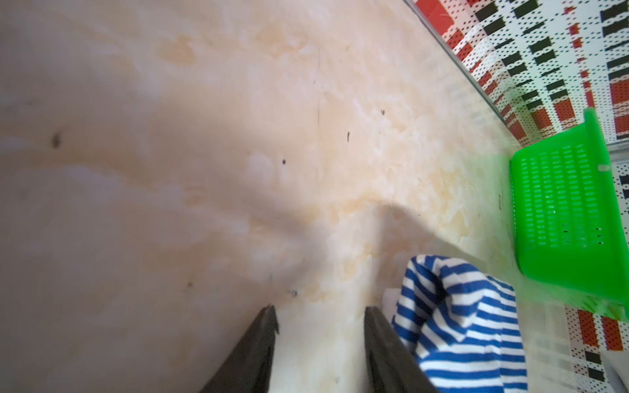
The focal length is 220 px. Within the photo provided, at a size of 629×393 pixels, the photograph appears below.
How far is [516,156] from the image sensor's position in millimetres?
365

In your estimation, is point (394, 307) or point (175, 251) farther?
point (394, 307)

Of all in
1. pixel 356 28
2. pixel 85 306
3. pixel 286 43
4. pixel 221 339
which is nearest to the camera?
pixel 85 306

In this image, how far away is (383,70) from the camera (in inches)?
7.13

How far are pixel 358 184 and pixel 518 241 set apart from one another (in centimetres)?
33.1

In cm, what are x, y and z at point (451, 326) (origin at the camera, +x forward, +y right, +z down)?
(12.0, 7.3, 6.7)

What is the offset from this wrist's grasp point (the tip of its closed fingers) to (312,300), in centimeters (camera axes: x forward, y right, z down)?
(1.9, -0.2, 0.0)

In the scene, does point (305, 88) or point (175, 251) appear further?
point (305, 88)

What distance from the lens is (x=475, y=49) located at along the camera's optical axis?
344mm

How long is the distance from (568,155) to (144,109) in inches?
18.27

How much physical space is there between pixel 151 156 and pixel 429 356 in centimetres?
16.4

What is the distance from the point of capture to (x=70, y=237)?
0.219 feet

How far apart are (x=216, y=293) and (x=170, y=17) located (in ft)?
0.352

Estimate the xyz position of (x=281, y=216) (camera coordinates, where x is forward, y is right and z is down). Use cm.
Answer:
(10.9, -1.8, 1.0)

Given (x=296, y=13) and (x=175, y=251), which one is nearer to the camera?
(x=175, y=251)

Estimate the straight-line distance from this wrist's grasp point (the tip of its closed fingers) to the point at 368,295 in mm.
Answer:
54

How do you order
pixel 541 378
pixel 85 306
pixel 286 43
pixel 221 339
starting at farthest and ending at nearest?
pixel 541 378
pixel 286 43
pixel 221 339
pixel 85 306

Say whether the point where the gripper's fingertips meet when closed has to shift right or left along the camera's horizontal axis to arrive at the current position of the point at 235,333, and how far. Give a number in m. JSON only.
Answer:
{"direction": "left", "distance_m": 0.033}

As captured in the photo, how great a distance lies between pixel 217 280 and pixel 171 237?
0.90 inches

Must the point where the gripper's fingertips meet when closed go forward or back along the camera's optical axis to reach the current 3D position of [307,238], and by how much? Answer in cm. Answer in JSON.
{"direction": "forward", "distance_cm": 2.2}

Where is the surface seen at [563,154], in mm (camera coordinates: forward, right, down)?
(307, 342, -52)

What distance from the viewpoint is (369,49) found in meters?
0.173

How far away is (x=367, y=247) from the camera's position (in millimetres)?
142

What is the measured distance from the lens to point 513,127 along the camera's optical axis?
481 mm

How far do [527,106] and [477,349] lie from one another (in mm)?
504

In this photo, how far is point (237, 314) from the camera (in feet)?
0.299

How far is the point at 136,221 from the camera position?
7.6 cm
